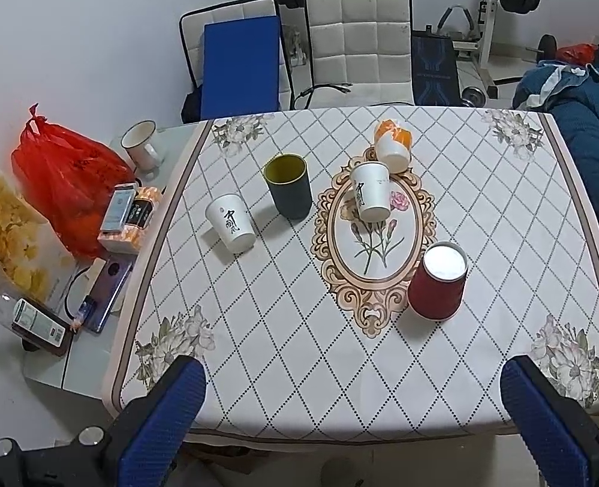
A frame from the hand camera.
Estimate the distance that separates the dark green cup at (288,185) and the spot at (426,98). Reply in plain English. About 139.1cm, straight-line.
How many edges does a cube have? A cube has twelve edges.
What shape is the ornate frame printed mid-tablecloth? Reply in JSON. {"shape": "oval"}
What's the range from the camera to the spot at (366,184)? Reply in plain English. The spot at (366,184) sits about 59.0cm away.
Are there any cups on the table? Yes, there are.
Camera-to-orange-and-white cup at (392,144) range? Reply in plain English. Somewhere near 62.4cm.
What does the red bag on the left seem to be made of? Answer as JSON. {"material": "plastic"}
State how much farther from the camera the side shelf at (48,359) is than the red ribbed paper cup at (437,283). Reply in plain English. Estimated 14.4cm.
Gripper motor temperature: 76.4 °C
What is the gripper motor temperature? 76.4 °C
